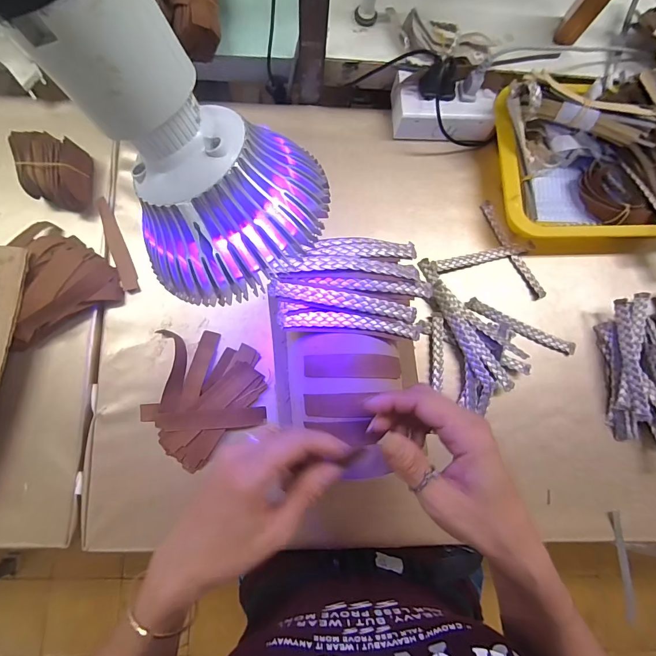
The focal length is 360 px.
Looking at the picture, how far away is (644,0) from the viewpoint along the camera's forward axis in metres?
0.45

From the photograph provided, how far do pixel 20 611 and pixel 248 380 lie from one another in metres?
1.09

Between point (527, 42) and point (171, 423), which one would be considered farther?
point (527, 42)

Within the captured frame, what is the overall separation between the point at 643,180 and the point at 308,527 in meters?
0.56

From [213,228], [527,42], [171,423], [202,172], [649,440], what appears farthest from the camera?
[527,42]

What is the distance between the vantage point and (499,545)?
21.9 cm

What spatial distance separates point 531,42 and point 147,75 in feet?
1.79

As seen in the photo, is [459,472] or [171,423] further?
[171,423]

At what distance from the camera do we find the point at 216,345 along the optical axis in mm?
406

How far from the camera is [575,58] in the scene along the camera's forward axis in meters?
0.47

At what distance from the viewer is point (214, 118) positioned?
13.4 centimetres

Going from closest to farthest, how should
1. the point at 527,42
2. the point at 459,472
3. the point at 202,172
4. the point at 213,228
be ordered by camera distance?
the point at 202,172
the point at 213,228
the point at 459,472
the point at 527,42

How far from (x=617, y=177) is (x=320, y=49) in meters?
0.40

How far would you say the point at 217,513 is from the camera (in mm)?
213

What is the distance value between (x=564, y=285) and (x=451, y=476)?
0.34 meters

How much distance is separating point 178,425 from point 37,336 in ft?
0.60

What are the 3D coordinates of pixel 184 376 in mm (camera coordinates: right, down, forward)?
(-160, 54, 393)

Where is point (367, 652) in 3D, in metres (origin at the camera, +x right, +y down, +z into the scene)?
(0.024, 0.207, 0.226)

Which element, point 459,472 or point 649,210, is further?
point 649,210

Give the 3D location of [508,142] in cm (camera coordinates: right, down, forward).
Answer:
(20.7, -21.3, 43.0)

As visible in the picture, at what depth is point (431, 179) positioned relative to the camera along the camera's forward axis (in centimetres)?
46.2

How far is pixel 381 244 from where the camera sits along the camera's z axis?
31.8cm

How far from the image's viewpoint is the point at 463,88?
441 millimetres
